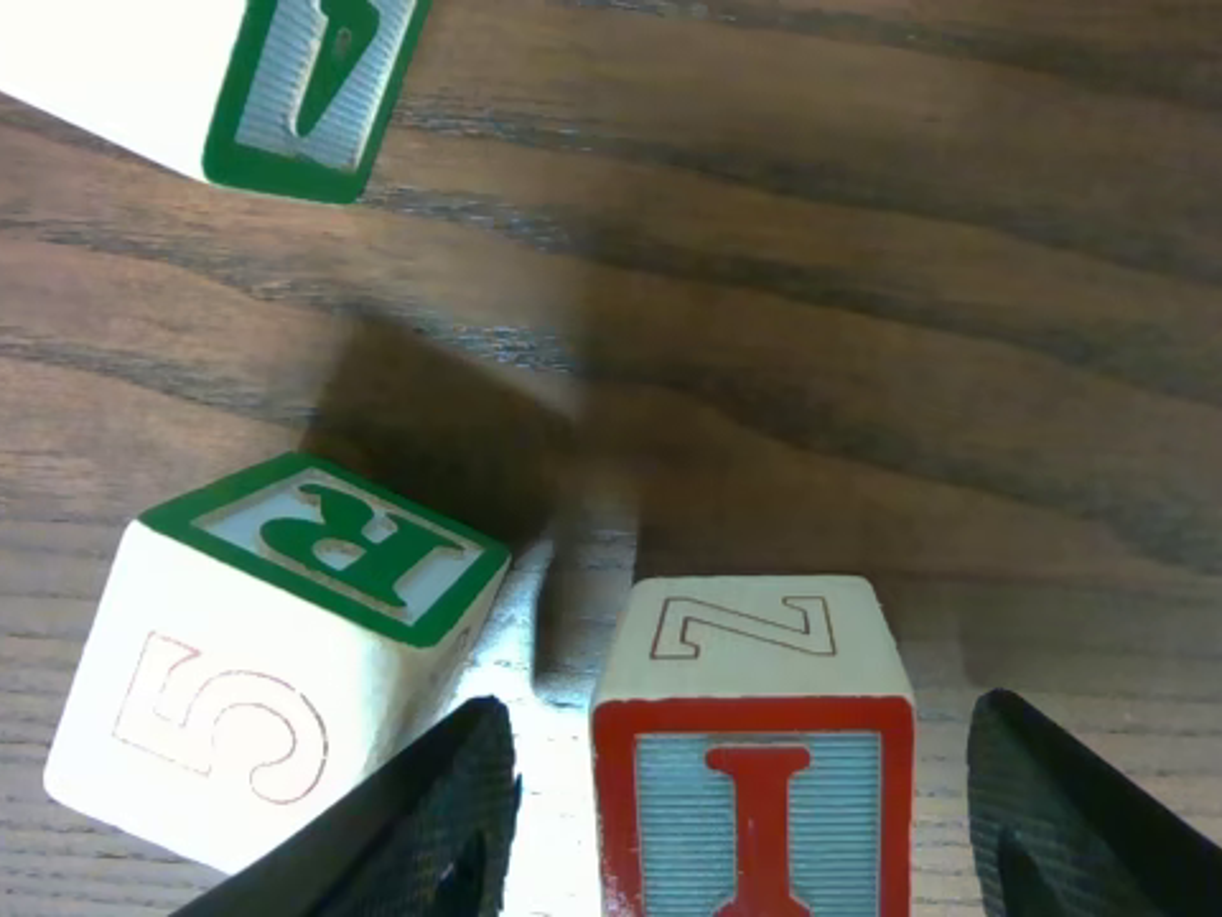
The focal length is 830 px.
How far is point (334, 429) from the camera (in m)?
0.101
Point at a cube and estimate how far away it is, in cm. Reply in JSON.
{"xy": [238, 87], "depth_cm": 6.7}
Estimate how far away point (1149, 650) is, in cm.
10.5
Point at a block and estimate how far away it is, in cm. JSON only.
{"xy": [299, 594], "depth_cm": 7.4}
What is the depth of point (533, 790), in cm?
11.0
